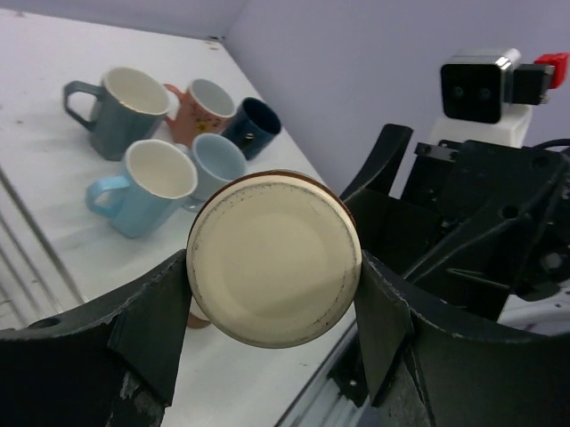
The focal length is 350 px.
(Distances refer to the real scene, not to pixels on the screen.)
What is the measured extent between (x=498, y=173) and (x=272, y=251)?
148 millimetres

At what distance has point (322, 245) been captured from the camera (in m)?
0.126

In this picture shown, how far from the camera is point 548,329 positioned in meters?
0.464

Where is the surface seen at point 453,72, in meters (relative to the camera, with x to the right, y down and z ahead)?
(0.106, -0.094, 0.225)

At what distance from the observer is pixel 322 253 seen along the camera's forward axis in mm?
126

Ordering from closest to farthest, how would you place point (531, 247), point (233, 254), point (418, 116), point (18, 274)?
point (233, 254) < point (531, 247) < point (18, 274) < point (418, 116)

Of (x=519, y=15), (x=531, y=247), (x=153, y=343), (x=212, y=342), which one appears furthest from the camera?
(x=519, y=15)

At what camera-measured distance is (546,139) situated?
0.614 metres

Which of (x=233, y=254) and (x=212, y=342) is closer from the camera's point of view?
(x=233, y=254)

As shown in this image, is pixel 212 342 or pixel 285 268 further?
pixel 212 342

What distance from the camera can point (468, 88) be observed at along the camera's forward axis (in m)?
0.224

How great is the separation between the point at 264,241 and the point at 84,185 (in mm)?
405

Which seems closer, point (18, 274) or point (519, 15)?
point (18, 274)

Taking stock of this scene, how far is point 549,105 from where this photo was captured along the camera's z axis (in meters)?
0.598

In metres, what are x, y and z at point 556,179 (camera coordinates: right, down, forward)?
(0.137, -0.019, 0.177)

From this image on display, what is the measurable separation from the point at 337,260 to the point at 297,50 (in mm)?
815

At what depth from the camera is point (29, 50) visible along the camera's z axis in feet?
1.634

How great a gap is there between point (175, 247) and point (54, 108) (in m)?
0.254

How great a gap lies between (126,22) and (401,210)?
719mm

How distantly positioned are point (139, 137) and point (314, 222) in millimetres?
401

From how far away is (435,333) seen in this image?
71 millimetres

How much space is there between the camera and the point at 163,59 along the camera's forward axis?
688 millimetres

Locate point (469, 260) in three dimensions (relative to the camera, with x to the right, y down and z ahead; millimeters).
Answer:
(94, 23, 180)
